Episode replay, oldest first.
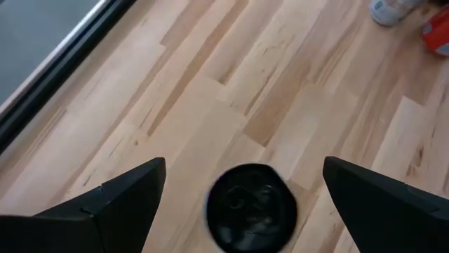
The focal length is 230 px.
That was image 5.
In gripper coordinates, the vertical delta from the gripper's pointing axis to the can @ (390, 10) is 4.1 inches up.
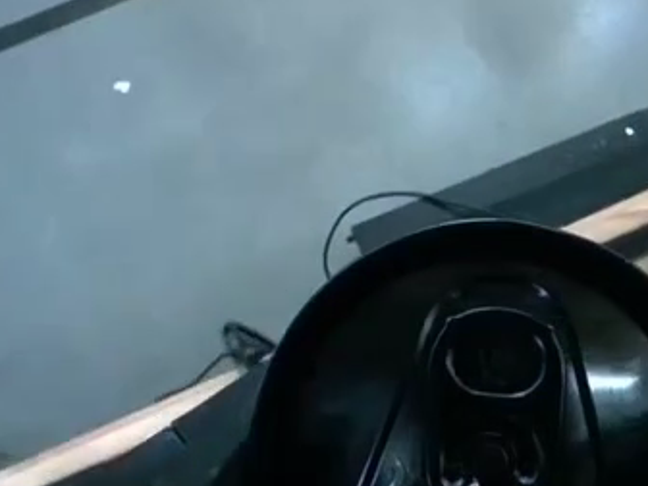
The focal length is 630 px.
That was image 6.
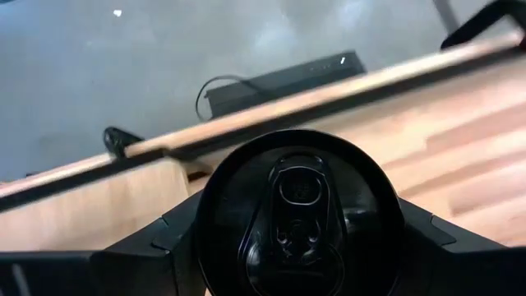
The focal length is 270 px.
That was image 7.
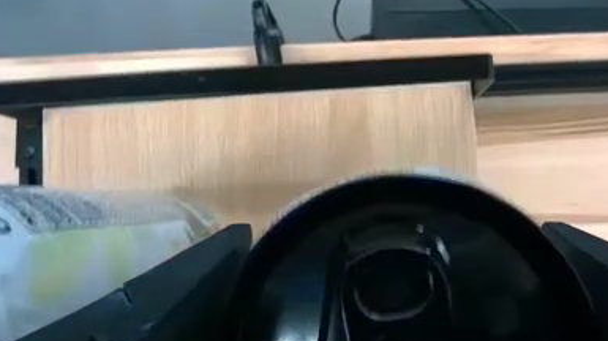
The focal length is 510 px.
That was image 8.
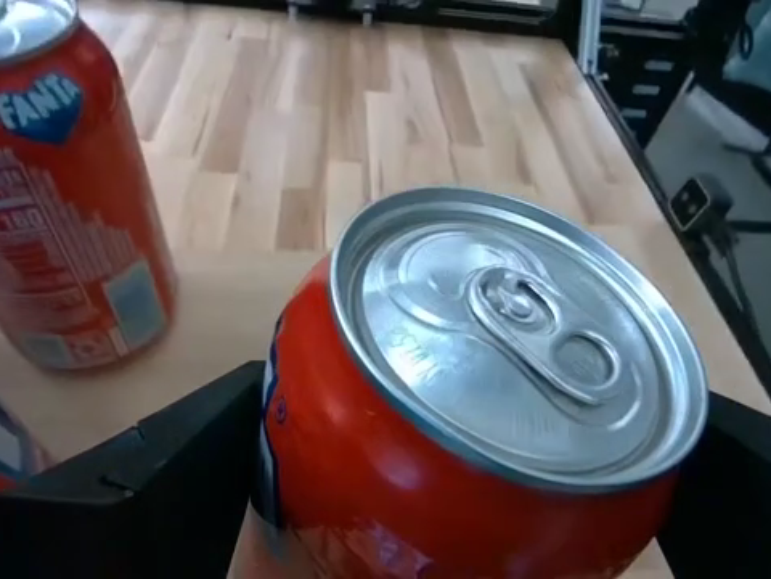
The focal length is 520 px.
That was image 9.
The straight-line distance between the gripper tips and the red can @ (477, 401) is 1.5 inches.
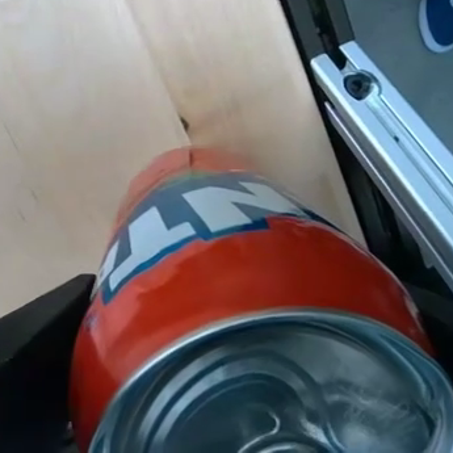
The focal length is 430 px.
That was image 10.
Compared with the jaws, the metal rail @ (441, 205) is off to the right.
